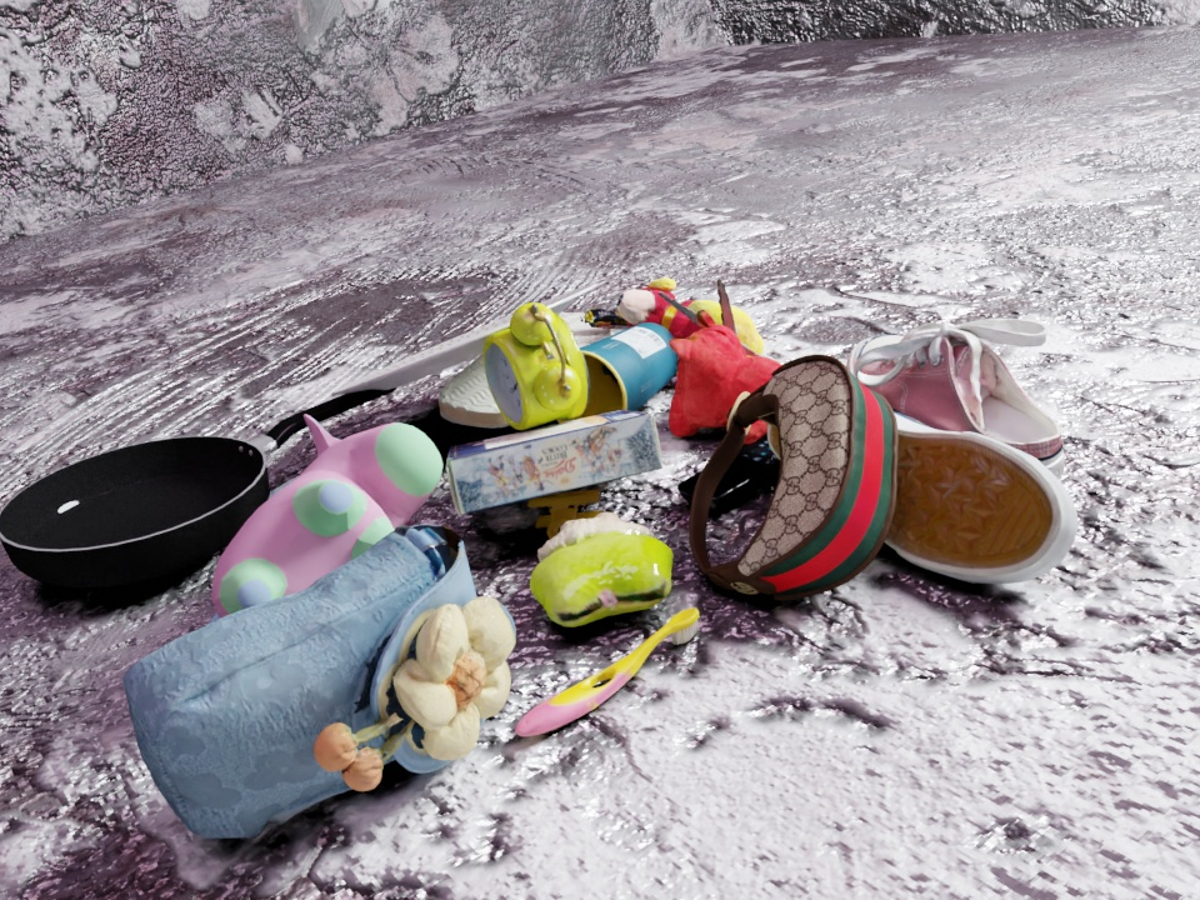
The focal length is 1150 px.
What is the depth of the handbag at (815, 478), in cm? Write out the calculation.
Opposite edges: (793, 359), (793, 598)
Real size across the view: about 15.1 cm
Apparent size = 598 - 359 = 239 px
Depth = focal length * real size / apparent size = 1150 * 15.1 / 239 = 72.7 cm
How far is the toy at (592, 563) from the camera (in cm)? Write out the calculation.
Opposite edges: (531, 573), (672, 573)
Real size across the view: about 9.0 cm
Apparent size = 672 - 531 = 141 px
Depth = focal length * real size / apparent size = 1150 * 9.0 / 141 = 73.4 cm
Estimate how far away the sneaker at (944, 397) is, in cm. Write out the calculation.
Opposite edges: (848, 358), (1061, 437)
Real size across the view: about 16.6 cm
Apparent size = sqrt((1061 - 848)^2 + (437 - 358)^2) = 227 px
Depth = focal length * real size / apparent size = 1150 * 16.6 / 227 = 84.1 cm
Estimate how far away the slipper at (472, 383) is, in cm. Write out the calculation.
Opposite edges: (457, 424), (582, 312)
Real size across the view: about 15.4 cm
Apparent size = sqrt((582 - 457)^2 + (424 - 312)^2) = 168 px
Depth = focal length * real size / apparent size = 1150 * 15.4 / 168 = 105.4 cm
